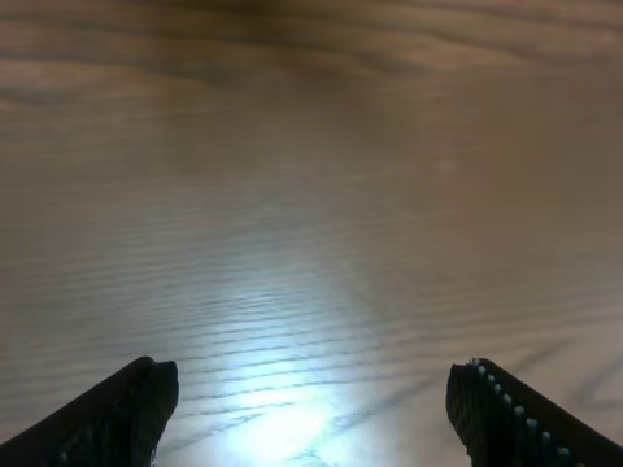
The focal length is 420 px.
**Question:** Of pixel 370,384 and pixel 99,253, is the latter farther from the camera? (yes/no)
**Answer:** No

**Question:** What's the 3D distance pixel 255,343 to pixel 395,265 (cm)?
**Answer:** 9.1 cm

**Question:** If I drew a straight line from pixel 370,384 to pixel 489,165, how long would it be (cm)?
**Answer:** 14.8 cm

**Question:** distance camera pixel 489,165
I need it in cm.
**Answer:** 24.5 cm

**Question:** What depth would a depth sensor at the camera report for pixel 252,433 (cm)?
**Answer:** 24.3 cm

**Question:** What distance is there between pixel 252,433 and pixel 99,253 (cm)?
**Answer:** 13.2 cm

**Question:** Has pixel 395,265 got more than 11 cm of space between it and the camera? (yes/no)
**Answer:** Yes

